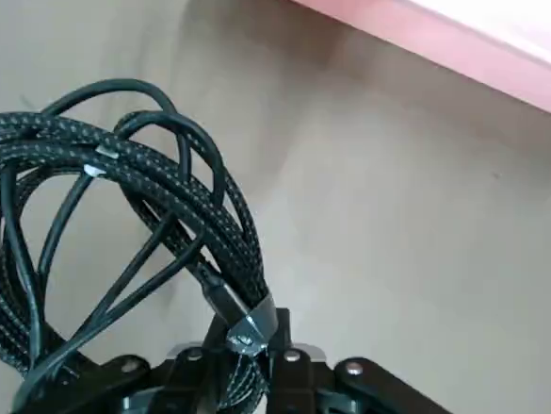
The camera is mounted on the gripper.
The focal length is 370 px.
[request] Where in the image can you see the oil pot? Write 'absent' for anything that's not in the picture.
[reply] absent
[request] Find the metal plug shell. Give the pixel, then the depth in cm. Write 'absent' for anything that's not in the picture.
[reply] x=254, y=329, 12 cm
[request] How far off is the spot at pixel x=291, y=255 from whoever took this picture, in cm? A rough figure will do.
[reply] That's 32 cm.
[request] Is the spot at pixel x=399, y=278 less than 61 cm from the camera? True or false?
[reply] True.
